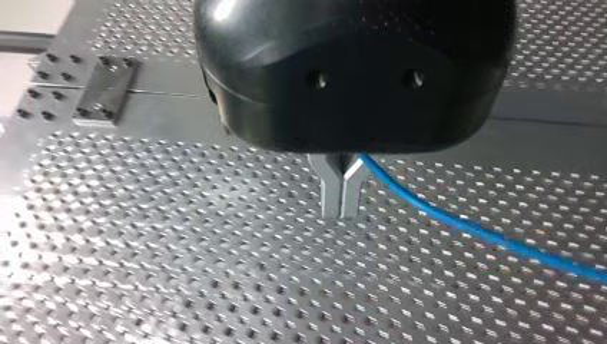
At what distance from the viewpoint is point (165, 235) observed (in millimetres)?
424

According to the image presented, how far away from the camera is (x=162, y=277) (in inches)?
15.79

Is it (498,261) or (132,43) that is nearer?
(498,261)

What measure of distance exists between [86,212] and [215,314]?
0.172m

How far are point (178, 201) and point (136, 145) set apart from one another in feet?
0.295

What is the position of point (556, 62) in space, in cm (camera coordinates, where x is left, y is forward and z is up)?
(-30.5, 53.7, 15.1)

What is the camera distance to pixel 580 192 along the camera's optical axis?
17.54 inches

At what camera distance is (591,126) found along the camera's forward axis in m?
0.486

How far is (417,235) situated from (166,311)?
0.241m

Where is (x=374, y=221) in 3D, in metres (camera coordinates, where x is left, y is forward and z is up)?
(-0.065, 0.429, -0.035)

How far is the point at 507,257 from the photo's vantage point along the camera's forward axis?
16.01 inches

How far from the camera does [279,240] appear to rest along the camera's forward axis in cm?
42.0

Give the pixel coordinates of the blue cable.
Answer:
(473, 230)

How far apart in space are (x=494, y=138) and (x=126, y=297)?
0.407 meters

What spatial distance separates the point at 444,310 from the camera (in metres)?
0.384

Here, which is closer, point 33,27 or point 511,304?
point 511,304

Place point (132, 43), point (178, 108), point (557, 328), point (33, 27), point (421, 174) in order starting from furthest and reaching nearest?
point (33, 27)
point (132, 43)
point (178, 108)
point (421, 174)
point (557, 328)

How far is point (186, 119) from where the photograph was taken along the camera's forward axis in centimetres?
49.6
